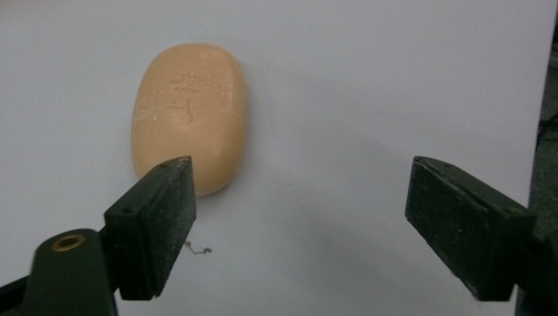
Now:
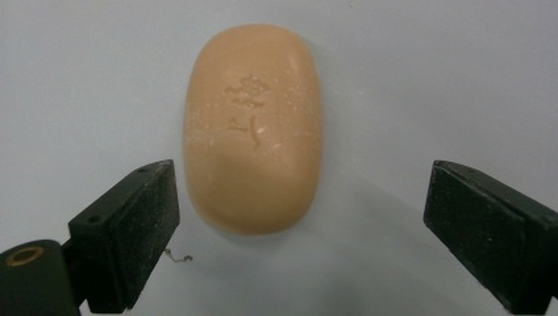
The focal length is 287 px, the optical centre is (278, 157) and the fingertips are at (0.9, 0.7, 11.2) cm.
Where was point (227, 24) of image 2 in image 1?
[175, 43]
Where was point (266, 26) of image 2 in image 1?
[205, 43]
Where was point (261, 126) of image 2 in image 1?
[195, 105]
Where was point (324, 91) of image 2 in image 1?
[253, 95]
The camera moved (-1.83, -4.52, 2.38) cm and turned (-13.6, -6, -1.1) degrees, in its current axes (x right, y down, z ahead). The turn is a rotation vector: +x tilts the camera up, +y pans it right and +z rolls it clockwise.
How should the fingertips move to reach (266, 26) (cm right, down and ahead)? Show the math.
Match in image 1: (205, 43)
Lens distortion: small
With the camera's turn undone = (205, 43) rotated by (13.6, 6, 1.1) degrees = (232, -43)
Shift in y = -43 − 26 = -69 px
Pixels from centre = -43 − 157 = -200 px
Depth = (focal length × move down − pixels from centre × move ahead) / shift = (287 × (-4.52) − (-200) × 2.38) / (-69) = (-1297.24 − (-476)) / (-69) = -821.24 / (-69) = 11.9 cm
Right of the camera = (x − centre x) × depth / focal length = (266 − 278) × 11.9 / 287 = -0.5 cm
Down from the camera = (y − centre y) × depth / focal length = (26 − 157) × 11.9 / 287 = -5.4 cm
Offset = (right, down, depth) − fingertips = (-0.5, -5.4, 11.9) − (0.9, 0.7, 11.2) = (-1.4, -6.1, 0.7) cm
Is that point where the fingertips would close? no
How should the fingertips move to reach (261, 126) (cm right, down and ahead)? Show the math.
Match in image 1: (195, 105)
Lens distortion: small
With the camera's turn undone = (195, 105) rotated by (13.6, 6, 1.1) degrees = (224, 31)
Shift in y = 31 − 126 = -95 px
Pixels from centre = 31 − 157 = -126 px
Depth = (focal length × move down − pixels from centre × move ahead) / shift = (287 × (-4.52) − (-126) × 2.38) / (-95) = (-1297.24 − (-299.88)) / (-95) = -997.36 / (-95) = 10.5 cm
Right of the camera = (x − centre x) × depth / focal length = (261 − 278) × 10.5 / 287 = -0.6 cm
Down from the camera = (y − centre y) × depth / focal length = (126 − 157) × 10.5 / 287 = -1.1 cm
Offset = (right, down, depth) − fingertips = (-0.6, -1.1, 10.5) − (0.9, 0.7, 11.2) = (-1.5, -1.8, -0.7) cm
Is that point where the fingertips would close? no
